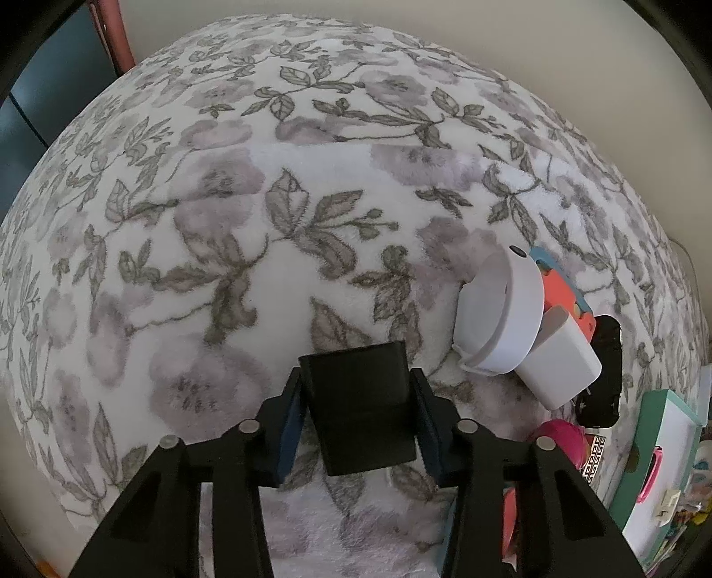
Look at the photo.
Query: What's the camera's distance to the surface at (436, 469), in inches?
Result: Around 3 in
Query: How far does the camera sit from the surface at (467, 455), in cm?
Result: Around 7 cm
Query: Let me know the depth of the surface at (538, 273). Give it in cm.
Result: Around 10 cm
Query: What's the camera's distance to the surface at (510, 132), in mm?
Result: Around 191 mm
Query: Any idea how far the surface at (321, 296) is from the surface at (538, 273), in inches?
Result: Around 4 in
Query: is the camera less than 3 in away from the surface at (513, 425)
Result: No
